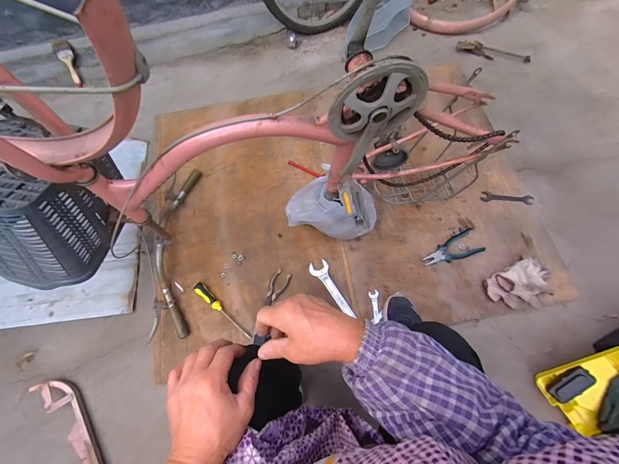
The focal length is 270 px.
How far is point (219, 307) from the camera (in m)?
0.83
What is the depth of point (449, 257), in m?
0.87
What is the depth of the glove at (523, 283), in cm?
82.2
